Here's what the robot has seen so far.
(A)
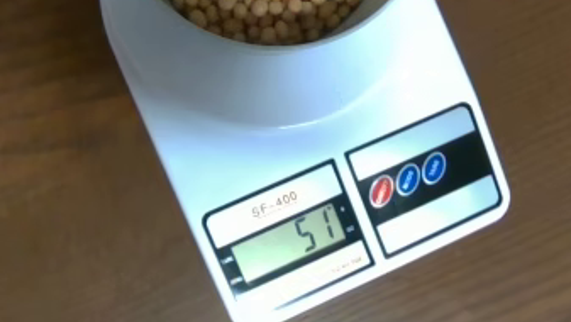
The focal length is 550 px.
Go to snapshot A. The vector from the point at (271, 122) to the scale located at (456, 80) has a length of 10 cm.
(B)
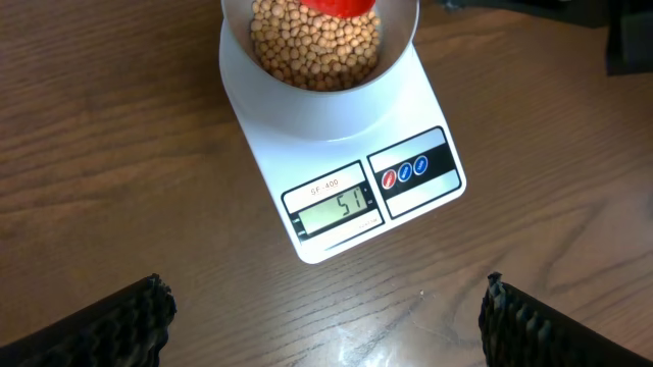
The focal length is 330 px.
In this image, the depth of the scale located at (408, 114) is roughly 26 cm.
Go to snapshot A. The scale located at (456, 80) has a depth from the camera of 27 cm.
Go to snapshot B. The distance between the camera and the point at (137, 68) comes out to 26 cm.
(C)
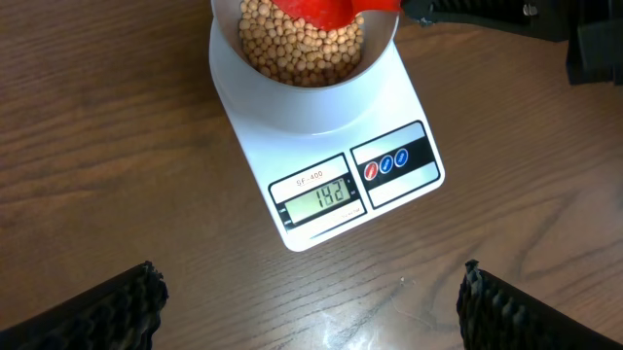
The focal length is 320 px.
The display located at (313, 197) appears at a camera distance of 26 cm.
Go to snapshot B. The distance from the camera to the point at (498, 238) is 29 cm.
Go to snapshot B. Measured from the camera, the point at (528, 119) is 30 cm away.
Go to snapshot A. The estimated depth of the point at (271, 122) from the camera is 24 cm.
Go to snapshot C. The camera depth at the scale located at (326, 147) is 26 cm.
